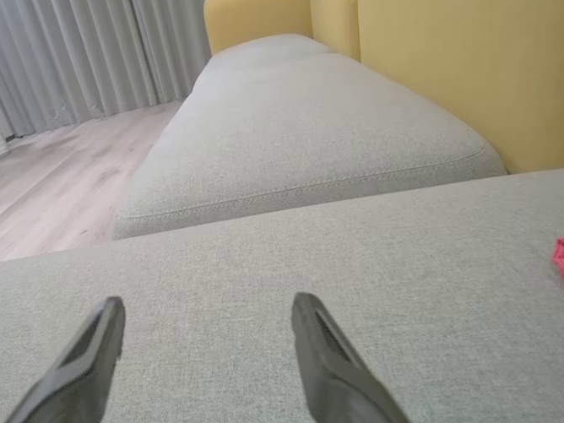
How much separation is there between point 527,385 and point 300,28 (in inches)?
104.06

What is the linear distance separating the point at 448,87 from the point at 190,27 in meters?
3.03

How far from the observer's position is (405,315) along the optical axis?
0.24 meters

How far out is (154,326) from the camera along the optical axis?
0.25 metres

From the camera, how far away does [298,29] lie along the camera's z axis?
2.60 meters

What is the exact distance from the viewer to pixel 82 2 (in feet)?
10.67

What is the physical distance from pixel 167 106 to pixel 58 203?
181.3 cm

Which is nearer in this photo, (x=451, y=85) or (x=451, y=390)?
(x=451, y=390)

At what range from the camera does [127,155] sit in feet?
7.33

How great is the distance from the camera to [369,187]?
1.902 feet

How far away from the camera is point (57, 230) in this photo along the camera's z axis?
4.754 feet

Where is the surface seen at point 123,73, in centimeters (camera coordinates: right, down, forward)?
(-131.2, -114.7, 348.4)

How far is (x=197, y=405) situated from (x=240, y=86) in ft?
3.38

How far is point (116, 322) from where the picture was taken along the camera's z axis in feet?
0.30

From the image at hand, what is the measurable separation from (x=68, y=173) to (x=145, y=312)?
84.91 inches

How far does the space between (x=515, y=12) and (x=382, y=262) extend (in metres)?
0.45

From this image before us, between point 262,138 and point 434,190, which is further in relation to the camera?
point 262,138

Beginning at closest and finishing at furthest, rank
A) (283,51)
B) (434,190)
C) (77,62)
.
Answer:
(434,190) → (283,51) → (77,62)

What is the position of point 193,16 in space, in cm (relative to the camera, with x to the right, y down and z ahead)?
(-68.7, -148.9, 337.0)

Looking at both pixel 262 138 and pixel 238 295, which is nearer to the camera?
pixel 238 295

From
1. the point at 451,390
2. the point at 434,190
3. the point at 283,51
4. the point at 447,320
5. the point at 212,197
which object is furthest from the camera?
the point at 283,51

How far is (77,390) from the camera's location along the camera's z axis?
0.224 ft

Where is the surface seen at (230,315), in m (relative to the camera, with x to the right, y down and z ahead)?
(-0.031, 0.065, 0.256)
